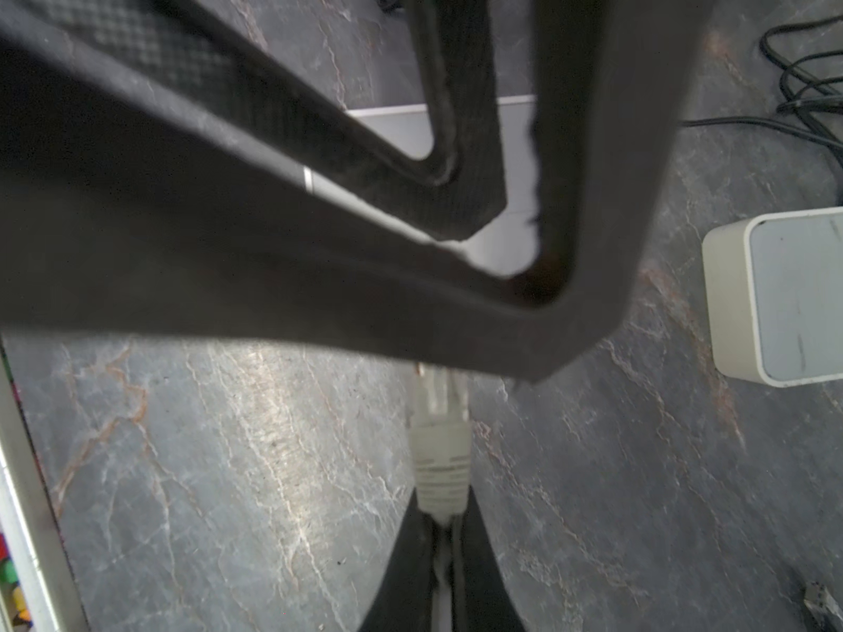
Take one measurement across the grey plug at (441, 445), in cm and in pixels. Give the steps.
Real size ≈ 1.2 cm
Edge pixels: (408, 445), (471, 445)
Apparent size = 471 − 408 = 63 px
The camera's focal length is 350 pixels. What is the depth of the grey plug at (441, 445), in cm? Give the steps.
Distance = focal length × real size ÷ apparent size = 350 × 1.2 ÷ 63 = 6.7 cm
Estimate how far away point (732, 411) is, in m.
0.173
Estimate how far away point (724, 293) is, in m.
0.162
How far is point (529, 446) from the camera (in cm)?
16.3
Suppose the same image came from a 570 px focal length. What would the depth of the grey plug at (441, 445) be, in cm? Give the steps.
Distance = focal length × real size ÷ apparent size = 570 × 1.2 ÷ 63 = 10.9 cm
